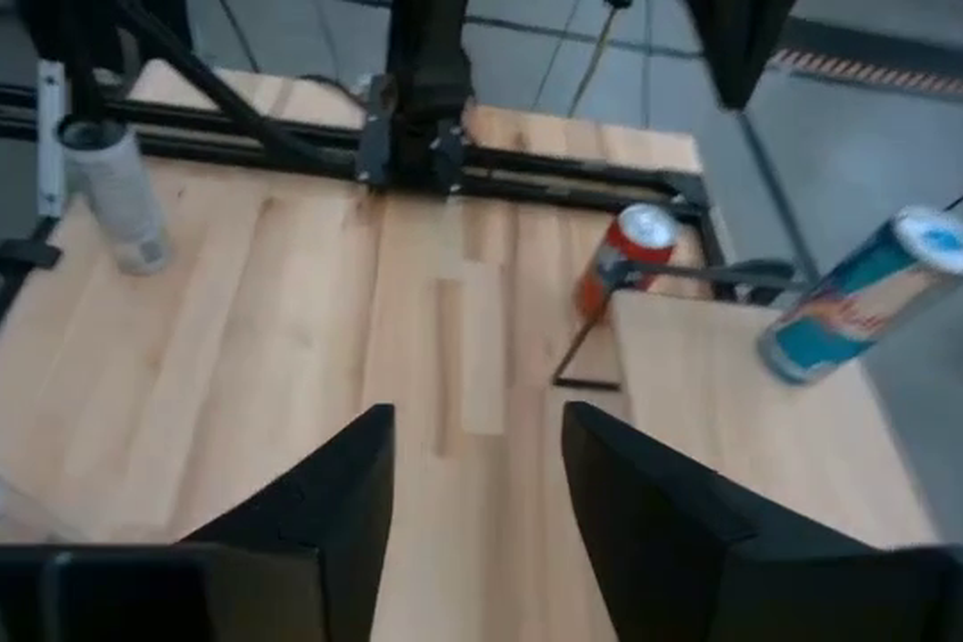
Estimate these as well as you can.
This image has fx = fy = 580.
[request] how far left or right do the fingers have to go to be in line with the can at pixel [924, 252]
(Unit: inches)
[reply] Looks like 10.6 in to the right.
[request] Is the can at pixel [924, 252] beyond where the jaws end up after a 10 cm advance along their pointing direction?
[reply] Yes.
